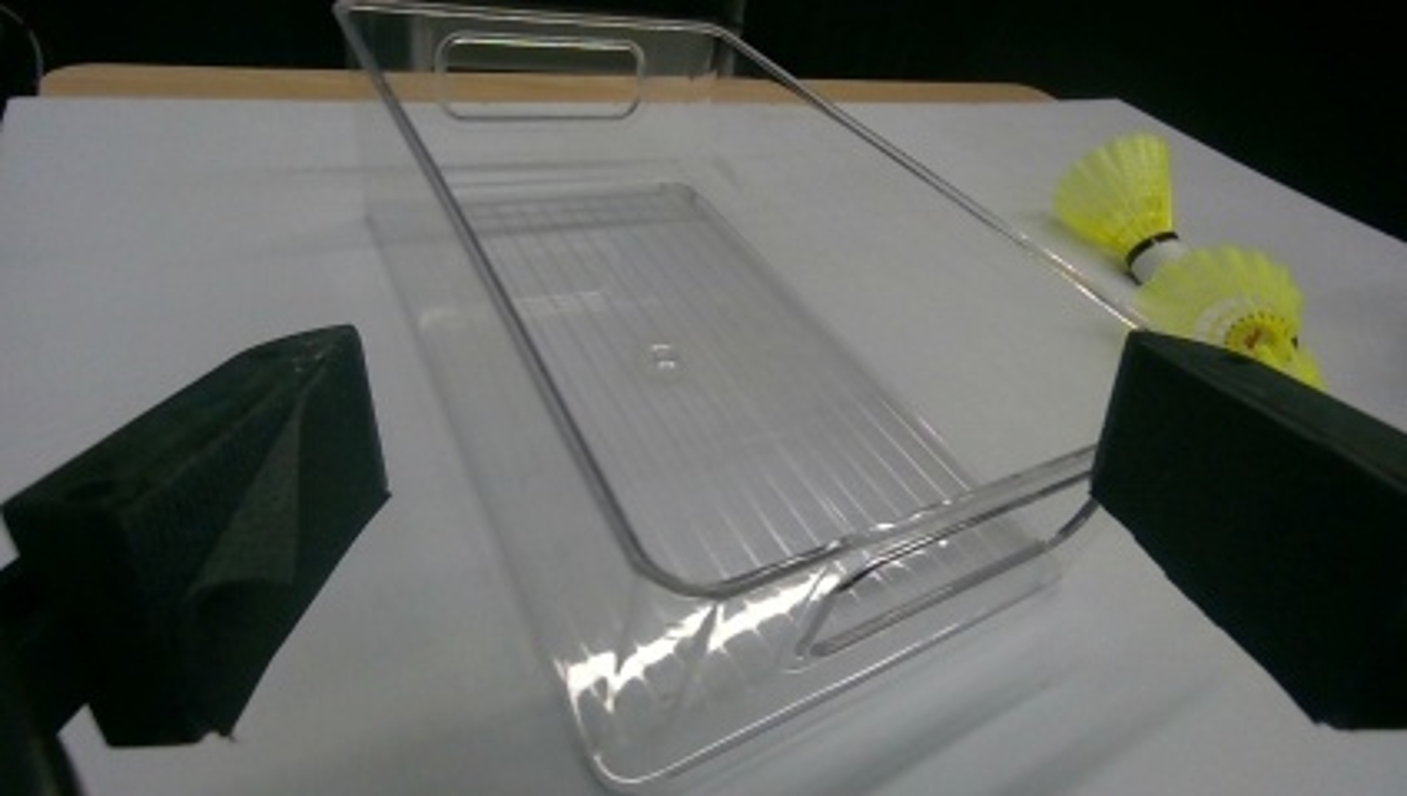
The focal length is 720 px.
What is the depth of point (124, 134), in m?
0.301
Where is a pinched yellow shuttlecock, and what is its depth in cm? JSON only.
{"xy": [1116, 184], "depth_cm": 38.3}
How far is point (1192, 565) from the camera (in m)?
0.075
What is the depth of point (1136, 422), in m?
0.083
